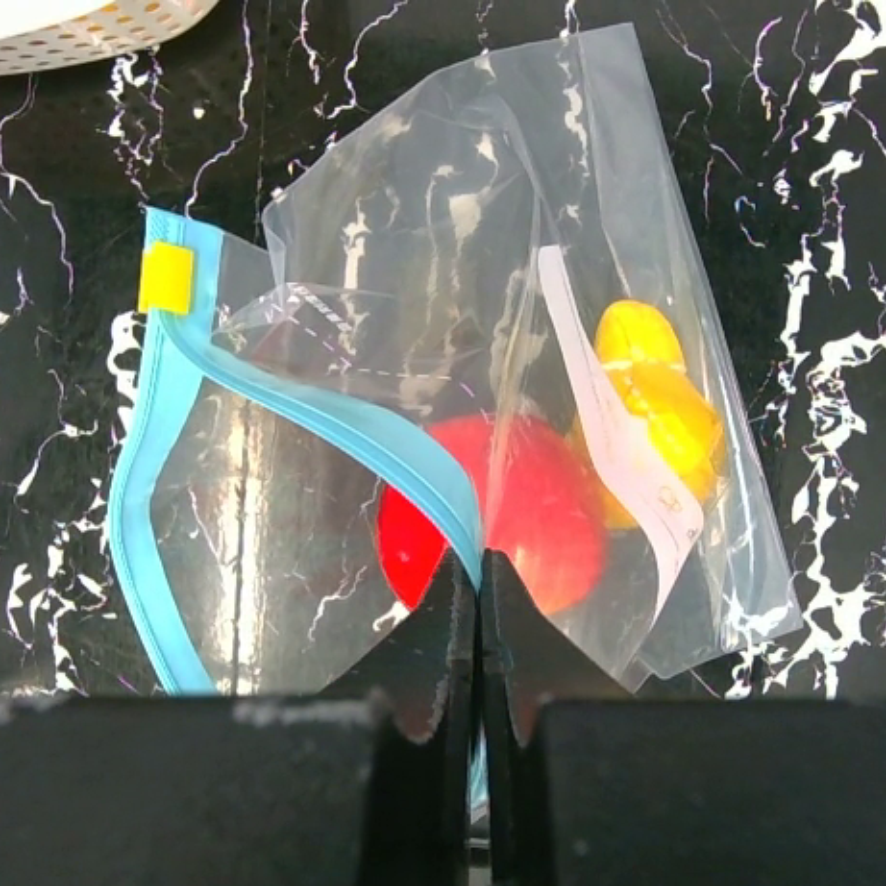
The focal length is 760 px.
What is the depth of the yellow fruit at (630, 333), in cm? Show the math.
Physical size ≈ 3.2 cm
Opposite edges: (597, 332), (676, 336)
Apparent size = sqrt((676 - 597)^2 + (336 - 332)^2) = 79 px
Distance = focal length * physical size / apparent size = 760 * 3.2 / 79 = 30.8 cm
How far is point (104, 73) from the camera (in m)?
0.318
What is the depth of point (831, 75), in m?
0.309
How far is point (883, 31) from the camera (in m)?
0.306
